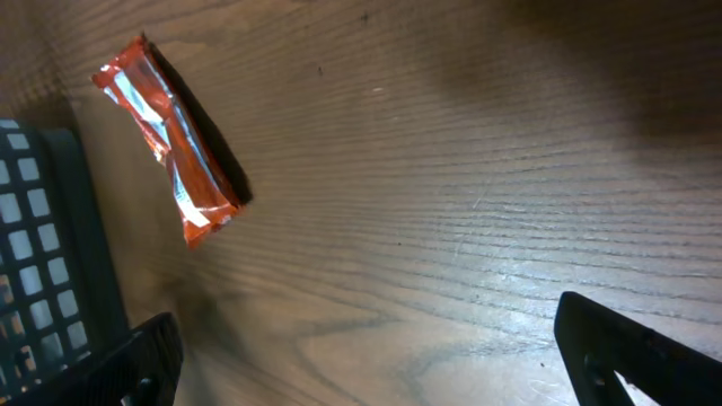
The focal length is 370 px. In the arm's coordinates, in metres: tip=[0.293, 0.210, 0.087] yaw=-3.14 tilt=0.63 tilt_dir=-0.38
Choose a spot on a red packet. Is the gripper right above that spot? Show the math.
Red packet: at (131, 79)
Spot straight below the gripper: (476, 237)
Error right in the image ≈ -0.244 m
Error up in the image ≈ 0.085 m
Image right, in the arm's axes = (cos(yaw), sin(yaw)) = (cos(-3.14), sin(-3.14)) = (-1.000, -0.002)
Image up, in the arm's axes = (-sin(yaw), cos(yaw)) = (0.002, -1.000)
Move = error right × image right + error up × image up = -0.244 × (-1.000, -0.002) + 0.085 × (0.002, -1.000) = (0.244, -0.085) m
Target = tip + move = (0.293, 0.210) + (0.244, -0.085) = (0.537, 0.125) m
Length of the move = √(0.244² + (-0.085)²) = 0.258 m
Lined up (within 0.02 m)? 0.258 ≥ 0.02, so no
